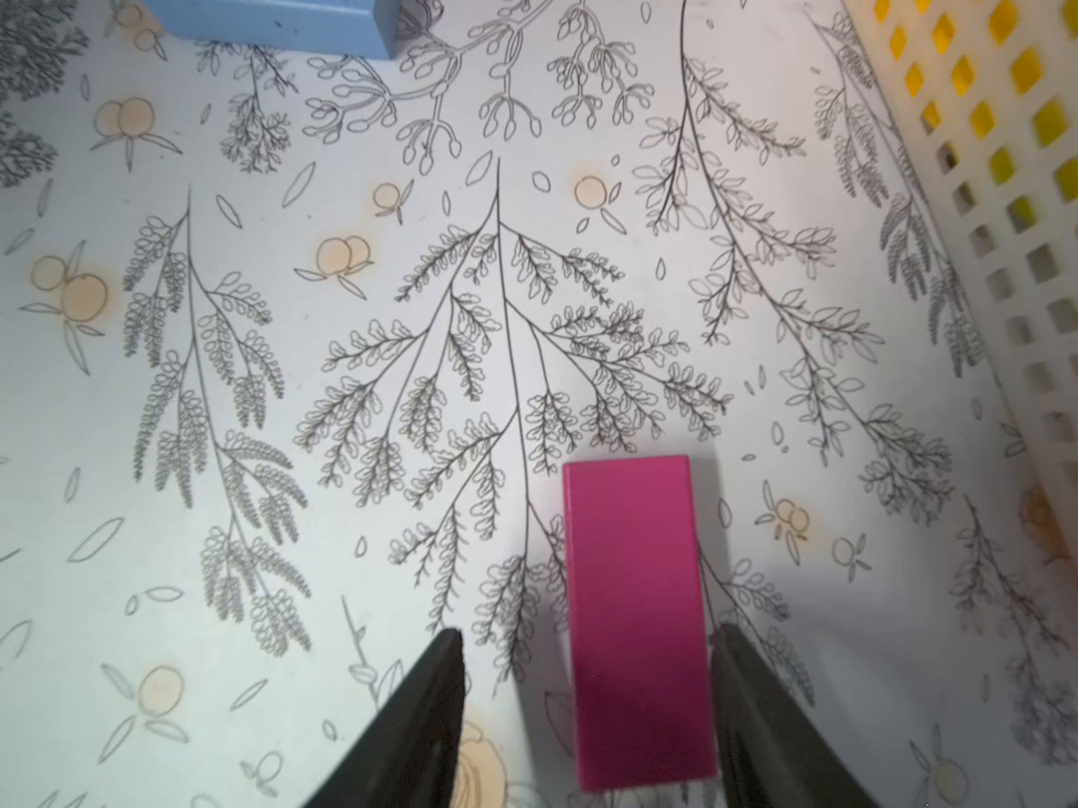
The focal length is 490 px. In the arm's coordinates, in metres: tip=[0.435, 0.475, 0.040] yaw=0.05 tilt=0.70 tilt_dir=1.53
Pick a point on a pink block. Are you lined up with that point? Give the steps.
Pink block: at (645, 740)
Going straight down, the gripper lands at: (582, 643)
Gap right in the picture ≈ 0.013 m
Gap up in the picture ≈ -0.018 m
Picture right, in the arm's axes = (cos(yaw), sin(yaw)) = (cos(0.05), sin(0.05)) = (0.999, 0.050)
Picture up, in the arm's axes = (-sin(yaw), cos(yaw)) = (-0.050, 0.999)
Move = gap right * picture right + gap up * picture up = 0.013 * (0.999, 0.050) + (-0.018) * (-0.050, 0.999) = (0.014, -0.017) m
New position = tip + move = (0.435, 0.475) + (0.014, -0.017) = (0.449, 0.458) m
Distance to move = sqrt(0.014^2 + (-0.017)^2) = 0.022 m
Lined up (within 0.02 m)? 0.022 >= 0.02, so no
